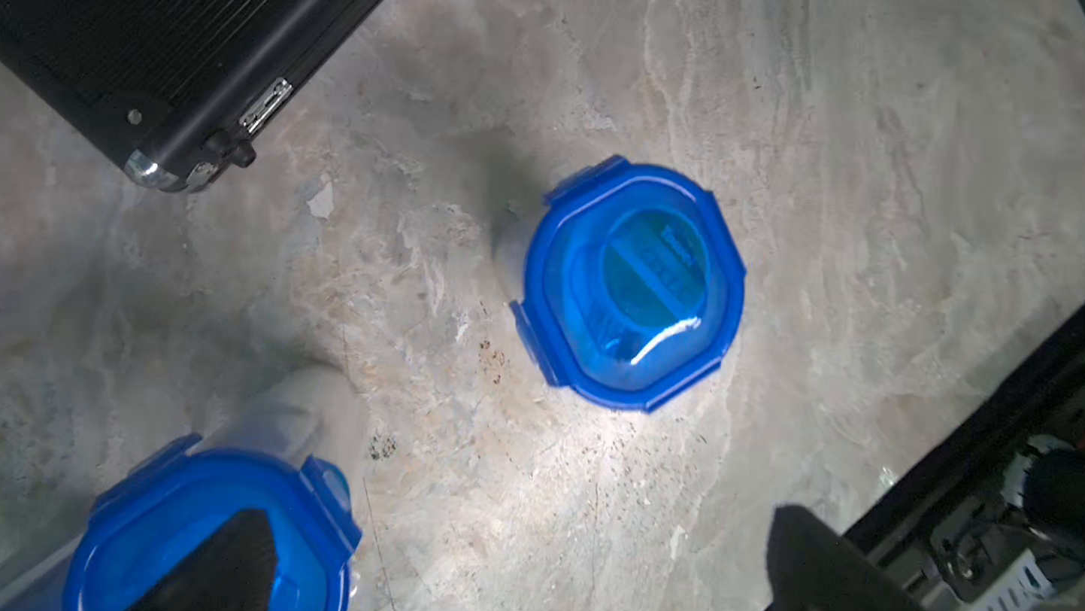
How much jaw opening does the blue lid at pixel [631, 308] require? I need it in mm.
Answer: Approximately 87 mm
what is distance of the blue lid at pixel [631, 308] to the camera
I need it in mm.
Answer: Approximately 188 mm
